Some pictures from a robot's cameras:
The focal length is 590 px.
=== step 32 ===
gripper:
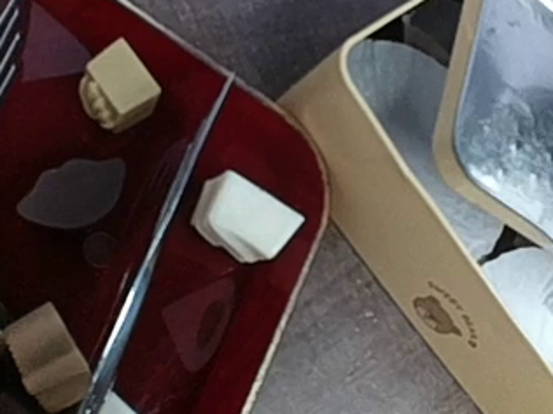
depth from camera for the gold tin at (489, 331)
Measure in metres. 0.183
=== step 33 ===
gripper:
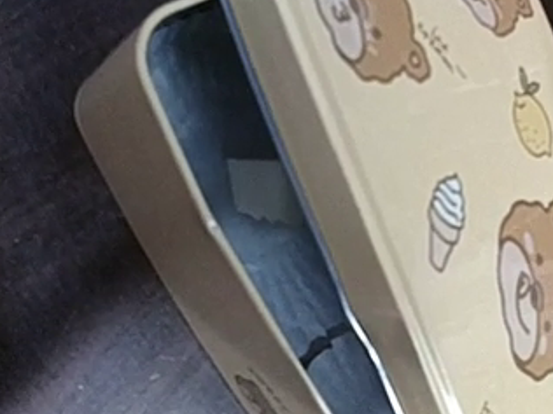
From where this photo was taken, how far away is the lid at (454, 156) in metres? 0.128
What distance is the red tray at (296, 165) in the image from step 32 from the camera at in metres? 0.192
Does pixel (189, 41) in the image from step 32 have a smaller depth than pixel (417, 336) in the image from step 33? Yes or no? No.
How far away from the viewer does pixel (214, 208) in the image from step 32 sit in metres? 0.165
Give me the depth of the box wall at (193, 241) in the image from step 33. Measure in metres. 0.120
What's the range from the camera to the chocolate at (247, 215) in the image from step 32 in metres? 0.168
